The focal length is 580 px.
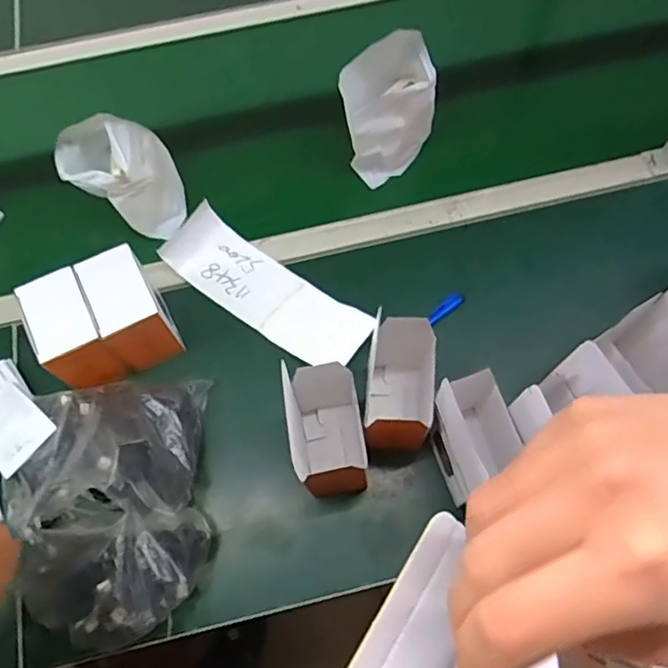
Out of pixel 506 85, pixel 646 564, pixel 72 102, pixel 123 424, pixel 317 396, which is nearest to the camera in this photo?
pixel 646 564

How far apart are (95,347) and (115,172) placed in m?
0.21

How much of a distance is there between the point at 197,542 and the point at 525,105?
817mm

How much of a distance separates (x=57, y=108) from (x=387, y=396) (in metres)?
0.86

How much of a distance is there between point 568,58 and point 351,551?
0.76m

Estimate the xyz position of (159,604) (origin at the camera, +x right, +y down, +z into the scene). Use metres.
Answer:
(-0.168, 0.260, 0.556)

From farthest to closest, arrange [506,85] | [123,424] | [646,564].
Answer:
[506,85] → [123,424] → [646,564]

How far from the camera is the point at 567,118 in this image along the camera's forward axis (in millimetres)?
893

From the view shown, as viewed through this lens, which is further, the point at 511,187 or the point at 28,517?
the point at 511,187

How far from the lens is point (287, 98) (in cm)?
111.5

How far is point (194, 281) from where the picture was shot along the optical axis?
2.422ft

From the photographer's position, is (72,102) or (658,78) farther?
(72,102)

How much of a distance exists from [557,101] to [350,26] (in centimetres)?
37.8

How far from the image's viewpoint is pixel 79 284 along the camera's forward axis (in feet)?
2.03

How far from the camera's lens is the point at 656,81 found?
75.3cm

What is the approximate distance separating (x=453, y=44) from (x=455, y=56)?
0.02 m

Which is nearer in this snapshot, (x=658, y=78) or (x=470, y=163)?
(x=658, y=78)

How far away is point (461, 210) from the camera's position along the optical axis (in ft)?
2.50

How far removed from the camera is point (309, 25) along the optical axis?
1014 millimetres

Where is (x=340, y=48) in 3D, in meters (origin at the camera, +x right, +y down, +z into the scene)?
(0.012, -0.509, 1.033)

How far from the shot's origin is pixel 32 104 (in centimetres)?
105.4

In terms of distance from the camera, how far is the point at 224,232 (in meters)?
0.75

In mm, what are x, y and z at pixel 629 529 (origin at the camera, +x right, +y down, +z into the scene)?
(78, 52, 153)
